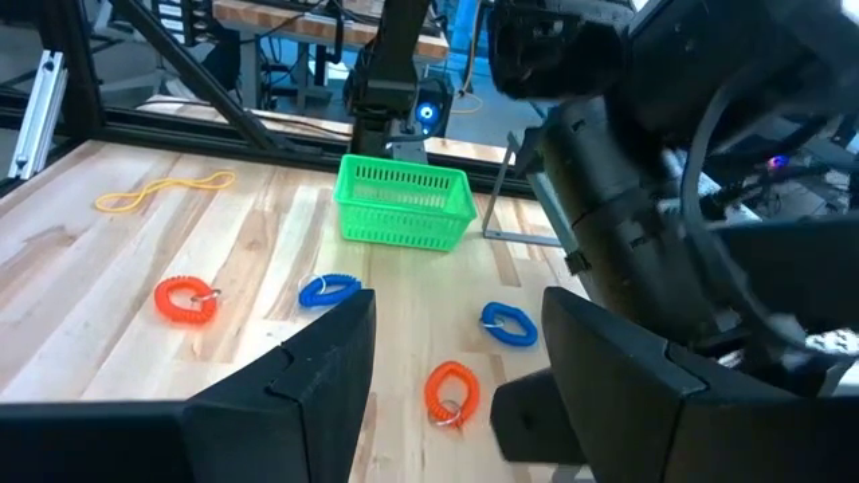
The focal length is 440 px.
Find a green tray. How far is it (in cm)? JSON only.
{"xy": [395, 208], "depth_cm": 45.8}
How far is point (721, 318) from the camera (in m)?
0.148
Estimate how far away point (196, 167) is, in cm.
55.5
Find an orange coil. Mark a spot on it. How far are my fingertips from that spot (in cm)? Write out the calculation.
Where the fingertips would meet: pixel (469, 313), depth ≈ 10.9 cm
Orange coil: pixel (451, 368), depth ≈ 36.1 cm
Ahead = object depth - fingertip depth = 36.1 - 10.9 = 25.2 cm
Right of the fingertips ≈ 1.0 cm
Down from the fingertips ≈ 8.9 cm
Distance = √(ahead² + right² + down²) = √(25.2² + 1.0² + 8.9²) = 26.7 cm
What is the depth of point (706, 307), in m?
0.152
